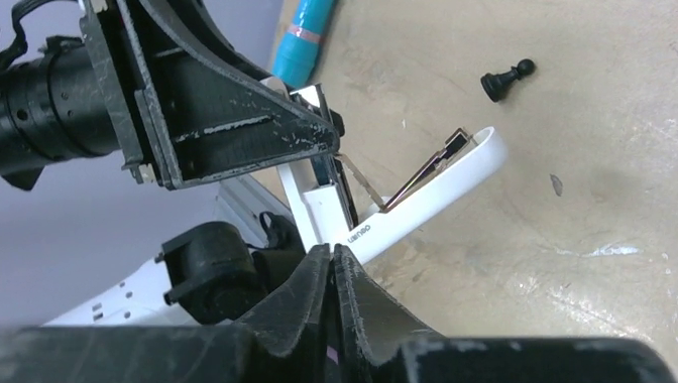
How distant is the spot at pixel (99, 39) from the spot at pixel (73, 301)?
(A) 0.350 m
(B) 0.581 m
(B) 0.581 m

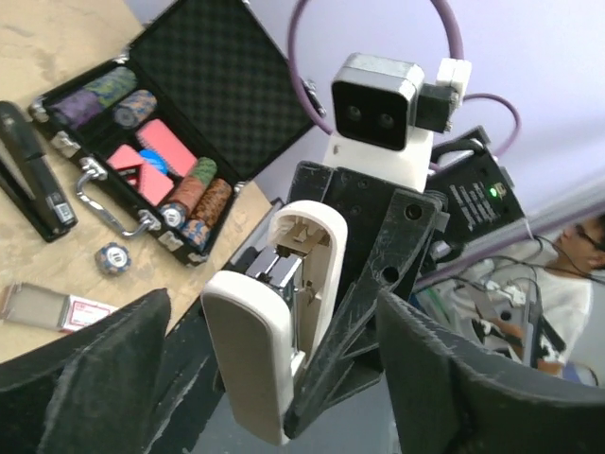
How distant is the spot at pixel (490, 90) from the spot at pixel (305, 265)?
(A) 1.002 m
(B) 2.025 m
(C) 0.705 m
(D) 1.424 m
(C) 0.705 m

